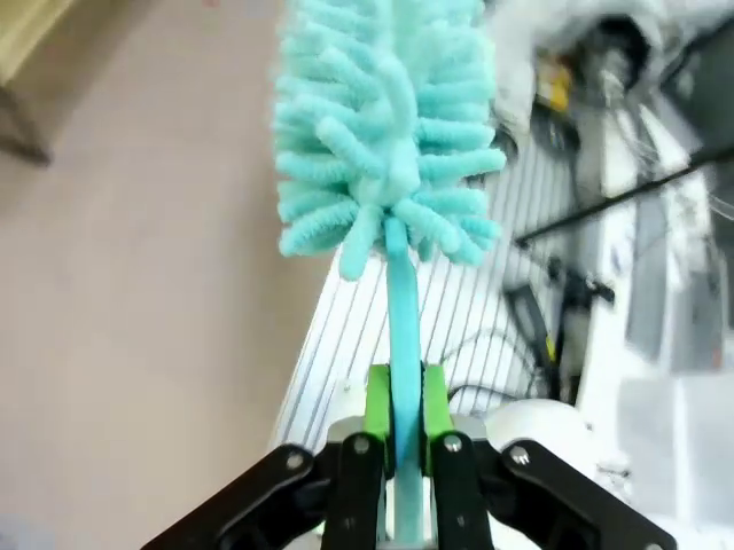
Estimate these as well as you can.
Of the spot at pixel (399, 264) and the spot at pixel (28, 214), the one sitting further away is the spot at pixel (28, 214).
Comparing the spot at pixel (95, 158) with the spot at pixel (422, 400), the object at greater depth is the spot at pixel (95, 158).
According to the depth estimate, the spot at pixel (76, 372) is 369 mm from the camera.
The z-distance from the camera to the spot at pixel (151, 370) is 404 mm.
